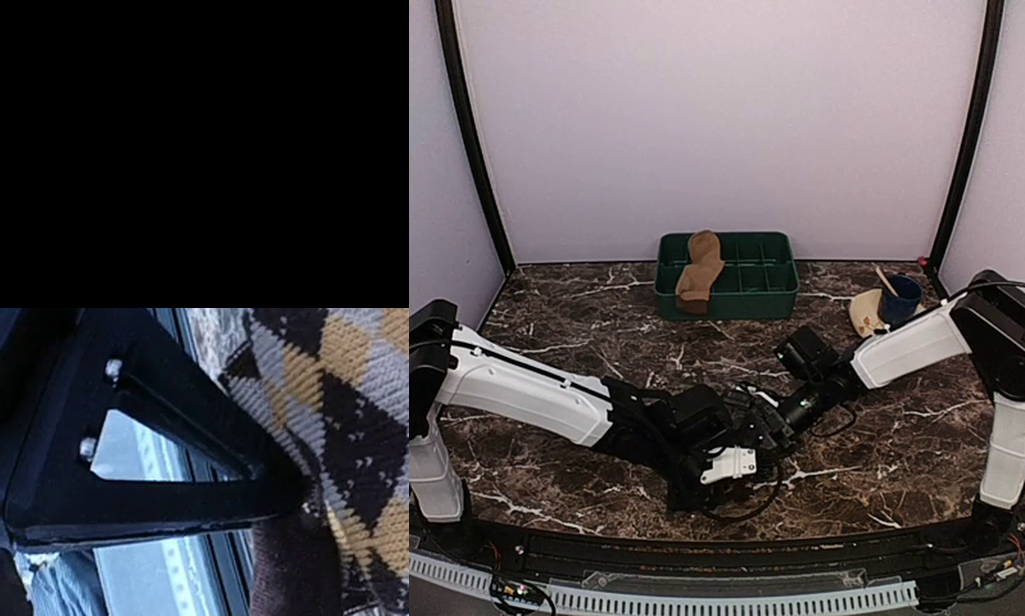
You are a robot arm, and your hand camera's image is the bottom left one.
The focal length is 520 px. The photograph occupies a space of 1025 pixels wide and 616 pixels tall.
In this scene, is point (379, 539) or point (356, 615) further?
point (356, 615)

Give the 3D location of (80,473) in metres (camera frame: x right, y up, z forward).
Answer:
(-0.028, -0.003, 0.113)

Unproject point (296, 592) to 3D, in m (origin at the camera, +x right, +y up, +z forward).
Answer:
(0.024, -0.036, 0.137)

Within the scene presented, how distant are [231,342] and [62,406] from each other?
0.331 ft

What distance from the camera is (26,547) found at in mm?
120

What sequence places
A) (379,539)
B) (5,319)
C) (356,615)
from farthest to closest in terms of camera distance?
(356,615), (379,539), (5,319)

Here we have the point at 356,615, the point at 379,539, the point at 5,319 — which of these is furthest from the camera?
the point at 356,615

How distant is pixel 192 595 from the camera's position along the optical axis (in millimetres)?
282

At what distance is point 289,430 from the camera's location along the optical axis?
0.141 m

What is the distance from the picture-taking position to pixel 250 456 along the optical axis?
0.463ft

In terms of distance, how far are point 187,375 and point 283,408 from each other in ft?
0.091

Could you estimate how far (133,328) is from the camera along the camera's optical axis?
0.132m

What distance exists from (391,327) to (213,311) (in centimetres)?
11.9

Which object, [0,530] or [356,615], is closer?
[0,530]

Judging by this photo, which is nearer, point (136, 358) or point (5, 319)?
point (5, 319)

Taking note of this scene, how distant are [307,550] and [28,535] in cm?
7.3

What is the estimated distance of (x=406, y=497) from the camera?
4.32 inches

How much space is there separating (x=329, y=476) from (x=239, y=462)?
1.01 inches

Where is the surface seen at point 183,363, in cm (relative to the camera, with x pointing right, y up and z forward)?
(-0.6, 2.7, 13.9)

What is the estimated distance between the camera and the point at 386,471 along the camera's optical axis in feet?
0.375

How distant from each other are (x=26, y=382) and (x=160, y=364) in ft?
0.123

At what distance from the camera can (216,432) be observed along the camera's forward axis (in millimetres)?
140

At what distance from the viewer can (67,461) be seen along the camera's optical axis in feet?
0.368
